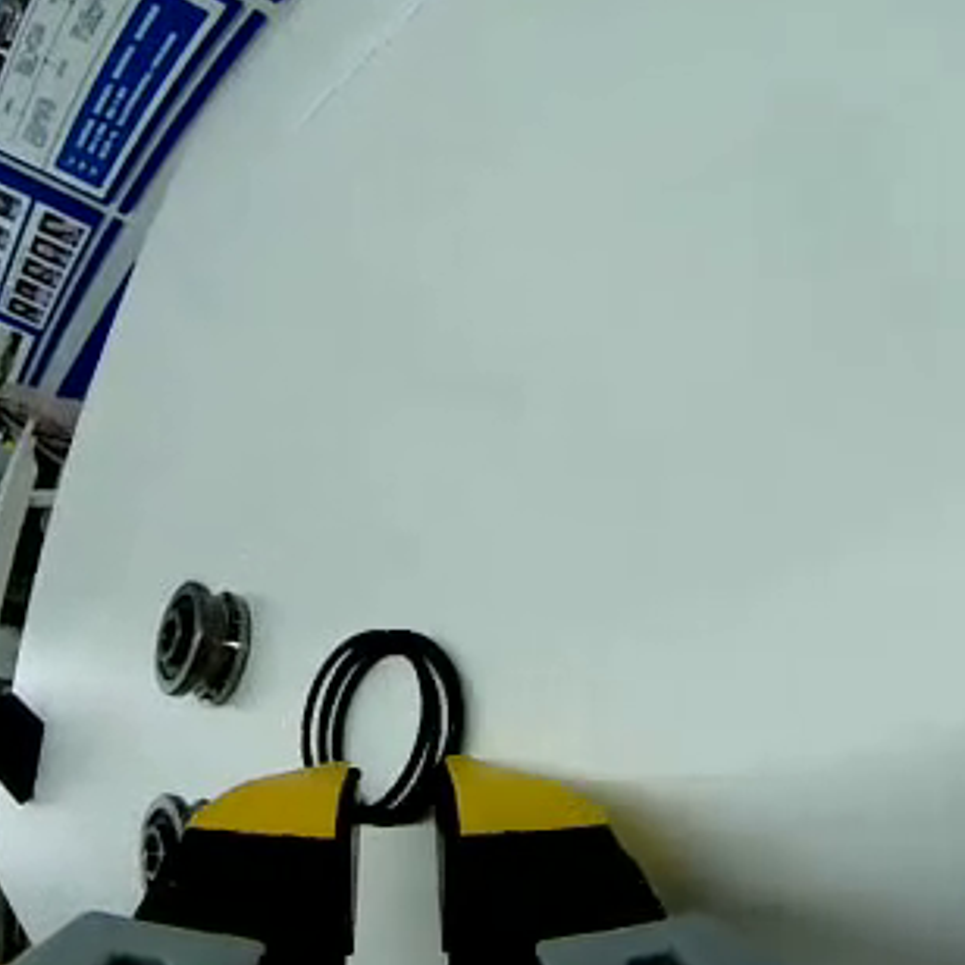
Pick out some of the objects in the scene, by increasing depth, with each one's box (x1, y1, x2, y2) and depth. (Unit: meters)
black rubber ring: [301, 630, 464, 824], 0.128 m
metal bearing: [138, 793, 204, 887], 0.174 m
metal bearing: [157, 580, 251, 705], 0.201 m

